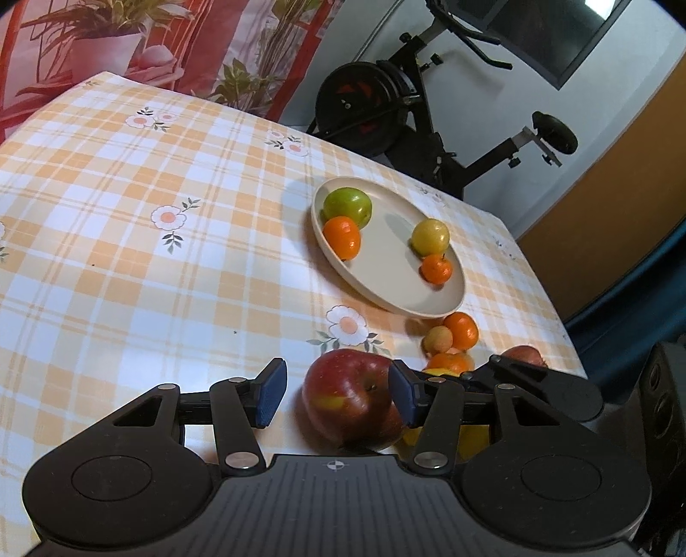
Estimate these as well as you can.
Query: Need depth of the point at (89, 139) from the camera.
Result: 9.3 in
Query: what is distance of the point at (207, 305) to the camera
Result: 8.4 in
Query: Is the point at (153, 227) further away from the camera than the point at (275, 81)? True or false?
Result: False
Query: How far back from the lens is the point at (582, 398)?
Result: 5.7 in
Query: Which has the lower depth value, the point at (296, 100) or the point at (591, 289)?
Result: The point at (591, 289)
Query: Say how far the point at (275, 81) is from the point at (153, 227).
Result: 32.1 in
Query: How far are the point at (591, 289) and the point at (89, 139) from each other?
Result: 46.5 in
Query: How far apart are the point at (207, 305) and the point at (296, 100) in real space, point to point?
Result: 60.4 in
